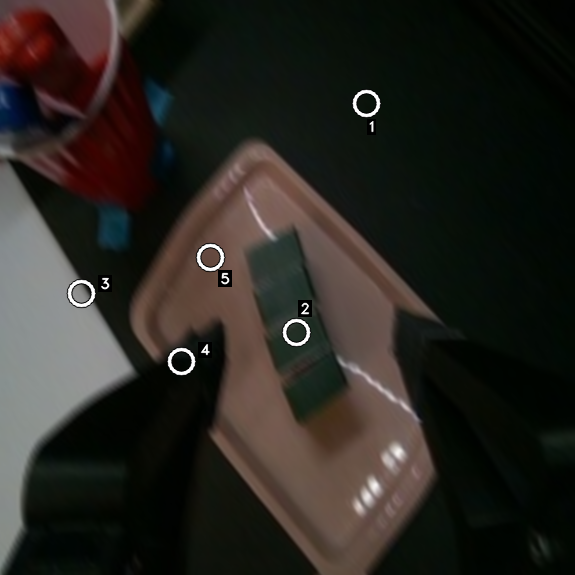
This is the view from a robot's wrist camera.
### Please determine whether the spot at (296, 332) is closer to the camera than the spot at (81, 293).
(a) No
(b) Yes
(b)

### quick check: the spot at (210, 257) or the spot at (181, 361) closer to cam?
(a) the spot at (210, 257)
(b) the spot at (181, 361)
(b)

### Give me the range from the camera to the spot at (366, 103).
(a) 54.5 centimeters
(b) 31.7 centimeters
(b)

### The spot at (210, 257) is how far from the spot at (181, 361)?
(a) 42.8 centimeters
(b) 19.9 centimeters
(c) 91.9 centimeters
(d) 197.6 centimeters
(b)

